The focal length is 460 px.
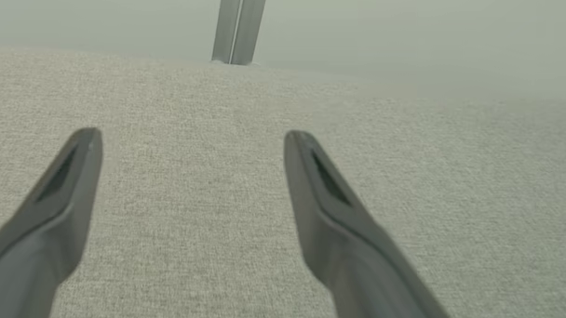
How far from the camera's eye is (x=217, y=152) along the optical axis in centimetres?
32.1

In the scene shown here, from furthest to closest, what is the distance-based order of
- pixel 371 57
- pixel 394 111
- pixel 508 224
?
pixel 371 57 > pixel 394 111 > pixel 508 224

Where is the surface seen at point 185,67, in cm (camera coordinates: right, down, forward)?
(-9.6, -9.3, 44.4)

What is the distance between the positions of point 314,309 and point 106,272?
10.6 cm

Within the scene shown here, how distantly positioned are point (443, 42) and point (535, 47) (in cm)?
17.7

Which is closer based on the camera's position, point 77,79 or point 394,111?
point 77,79

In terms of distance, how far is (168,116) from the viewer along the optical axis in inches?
13.61

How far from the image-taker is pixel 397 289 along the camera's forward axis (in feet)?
0.248

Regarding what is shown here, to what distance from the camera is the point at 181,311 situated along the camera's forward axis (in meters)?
0.219

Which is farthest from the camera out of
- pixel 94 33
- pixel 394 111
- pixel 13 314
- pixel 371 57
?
pixel 371 57

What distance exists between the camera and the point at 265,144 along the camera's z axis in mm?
344

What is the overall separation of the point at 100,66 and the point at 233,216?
229mm

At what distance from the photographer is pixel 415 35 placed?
84.1 cm

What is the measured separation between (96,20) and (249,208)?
563 mm

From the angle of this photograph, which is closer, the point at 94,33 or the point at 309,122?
the point at 309,122

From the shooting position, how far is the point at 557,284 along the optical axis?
302 mm

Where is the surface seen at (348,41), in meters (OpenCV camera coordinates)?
(0.112, -0.207, 0.820)

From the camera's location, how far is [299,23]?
2.564 feet

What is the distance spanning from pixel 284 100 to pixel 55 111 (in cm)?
19.8

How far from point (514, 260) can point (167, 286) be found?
0.209 meters

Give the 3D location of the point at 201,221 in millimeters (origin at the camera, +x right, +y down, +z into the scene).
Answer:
(-47, 37, 265)

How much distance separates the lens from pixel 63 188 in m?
0.079

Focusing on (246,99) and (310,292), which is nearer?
(310,292)
